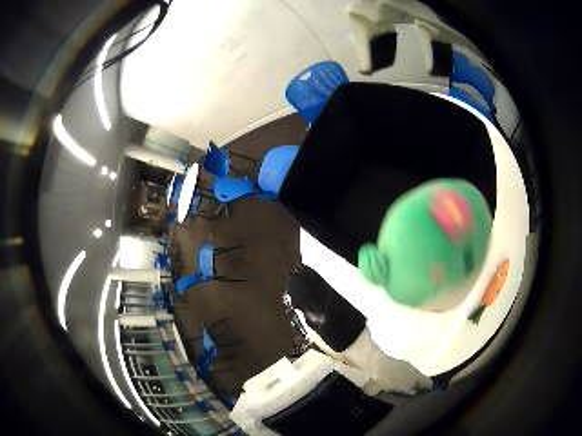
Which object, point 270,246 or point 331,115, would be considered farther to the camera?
point 270,246

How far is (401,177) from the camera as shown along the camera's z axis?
31.9cm

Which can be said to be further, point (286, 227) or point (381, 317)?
point (286, 227)

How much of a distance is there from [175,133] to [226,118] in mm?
2350

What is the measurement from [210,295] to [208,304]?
0.27 m

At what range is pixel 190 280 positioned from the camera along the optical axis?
1330mm

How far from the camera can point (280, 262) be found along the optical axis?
5.289ft

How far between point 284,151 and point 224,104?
7.482 ft

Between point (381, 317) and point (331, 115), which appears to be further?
point (381, 317)

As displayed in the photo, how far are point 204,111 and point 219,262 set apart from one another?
3.29 m

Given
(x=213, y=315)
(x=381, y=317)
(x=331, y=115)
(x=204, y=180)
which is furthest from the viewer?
(x=204, y=180)

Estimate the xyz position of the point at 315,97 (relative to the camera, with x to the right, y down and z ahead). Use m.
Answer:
(0.177, -0.737, 0.680)

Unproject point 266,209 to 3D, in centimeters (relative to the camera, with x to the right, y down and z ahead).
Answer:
(-30.0, -6.4, 195.0)

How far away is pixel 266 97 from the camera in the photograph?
1.87m

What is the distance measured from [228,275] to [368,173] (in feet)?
8.10

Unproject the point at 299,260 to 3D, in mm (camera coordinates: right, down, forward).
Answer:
(133, 523, 1487)

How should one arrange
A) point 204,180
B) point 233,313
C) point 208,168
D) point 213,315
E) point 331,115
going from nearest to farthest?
point 331,115
point 208,168
point 233,313
point 213,315
point 204,180

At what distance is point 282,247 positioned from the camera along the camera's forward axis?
1.64 metres

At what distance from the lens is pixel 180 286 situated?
129.0 centimetres

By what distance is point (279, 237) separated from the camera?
1714 millimetres

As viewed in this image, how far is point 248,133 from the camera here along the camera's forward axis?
2.88 meters

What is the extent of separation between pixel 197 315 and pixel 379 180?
4479mm

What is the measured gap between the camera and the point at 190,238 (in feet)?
11.60
